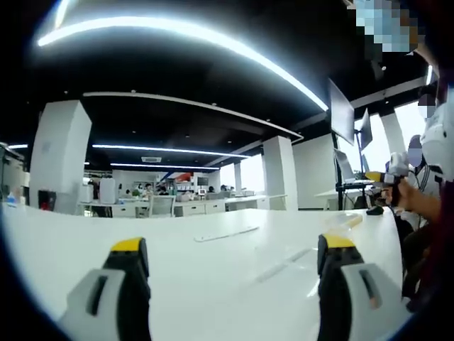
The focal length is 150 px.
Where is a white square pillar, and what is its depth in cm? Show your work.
Position in the image: (278, 156)
Opposite edges: (264, 175), (295, 172)
Apparent size = √((295 - 264)² + (175 - 172)²) = 31 px
True size ≈ 106.1 cm
Distance from the camera = focal length · true size / apparent size = 150 · 106.1 / 31 = 513.4 cm
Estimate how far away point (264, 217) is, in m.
0.888
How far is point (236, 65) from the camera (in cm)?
210.6
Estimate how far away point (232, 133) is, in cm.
473.6
